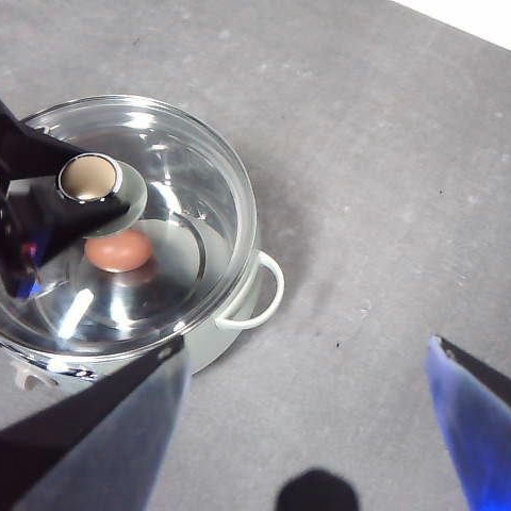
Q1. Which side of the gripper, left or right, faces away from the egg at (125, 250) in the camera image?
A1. Right

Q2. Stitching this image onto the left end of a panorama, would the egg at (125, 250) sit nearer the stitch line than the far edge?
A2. No

